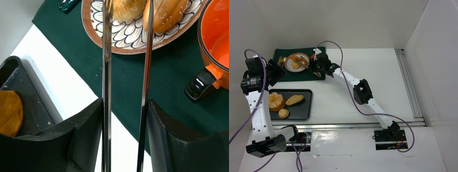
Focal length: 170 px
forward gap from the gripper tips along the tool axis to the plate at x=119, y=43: 12 cm
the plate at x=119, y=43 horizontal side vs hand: Left
